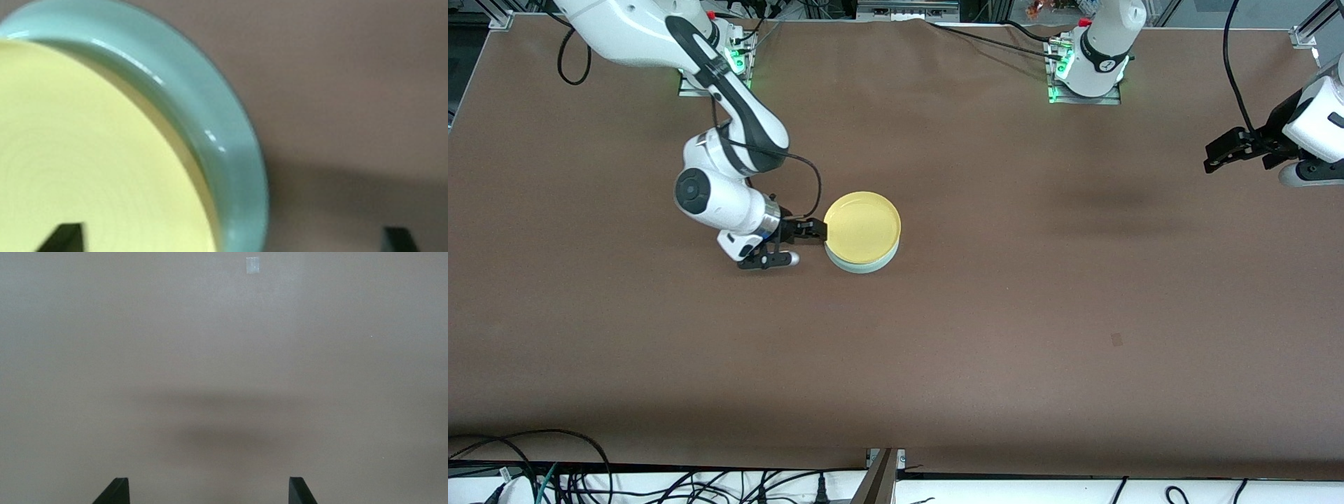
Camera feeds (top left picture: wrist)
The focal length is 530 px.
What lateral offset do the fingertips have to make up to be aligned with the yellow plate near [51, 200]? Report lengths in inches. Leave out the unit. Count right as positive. -3.9
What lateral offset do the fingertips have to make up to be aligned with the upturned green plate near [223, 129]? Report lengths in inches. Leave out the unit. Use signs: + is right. -0.4
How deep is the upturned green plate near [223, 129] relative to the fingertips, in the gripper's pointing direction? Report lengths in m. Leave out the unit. 0.066
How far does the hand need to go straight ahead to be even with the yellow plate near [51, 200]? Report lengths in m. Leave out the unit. 0.095
